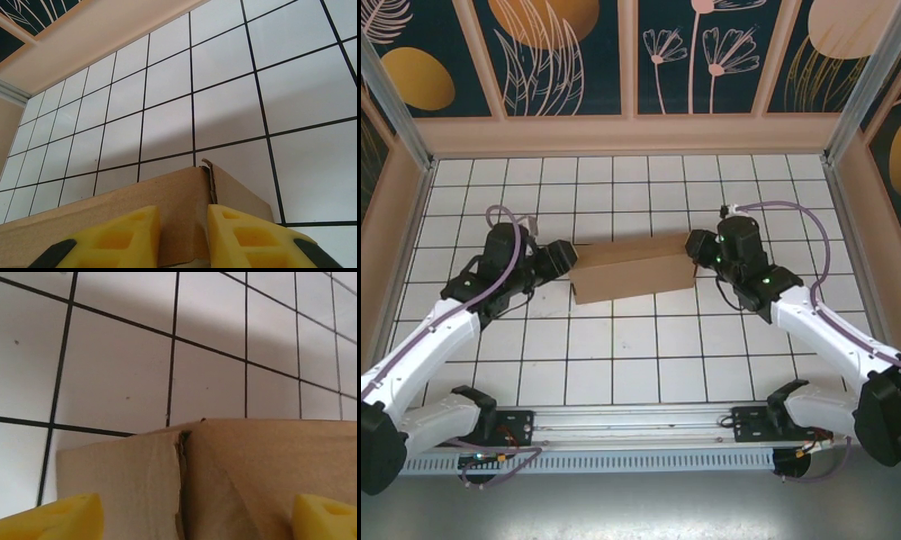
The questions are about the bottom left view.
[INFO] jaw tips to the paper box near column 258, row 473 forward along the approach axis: 2 centimetres
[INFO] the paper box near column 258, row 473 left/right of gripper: right
